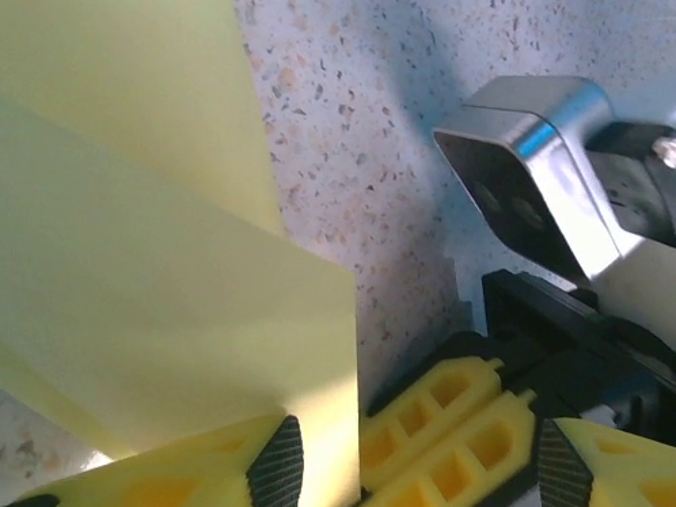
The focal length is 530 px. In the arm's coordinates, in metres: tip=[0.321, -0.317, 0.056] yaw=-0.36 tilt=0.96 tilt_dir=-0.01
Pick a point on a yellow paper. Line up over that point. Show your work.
Yellow paper: at (109, 31)
Where the gripper would land: (310, 398)
Error right in the picture ≈ -0.027 m
Error up in the picture ≈ 0.069 m
Picture right, in the arm's axes = (cos(yaw), sin(yaw)) = (cos(-0.36), sin(-0.36)) = (0.936, -0.352)
Picture up, in the arm's axes = (-sin(yaw), cos(yaw)) = (0.352, 0.936)
Move = error right * picture right + error up * picture up = -0.027 * (0.936, -0.352) + 0.069 * (0.352, 0.936) = (-0.001, 0.074) m
New position = tip + move = (0.321, -0.317) + (-0.001, 0.074) = (0.320, -0.243) m
Distance to move = sqrt((-0.001)^2 + 0.074^2) = 0.074 m
Lined up before moving (within 0.02 m)? 0.074 >= 0.02, so no
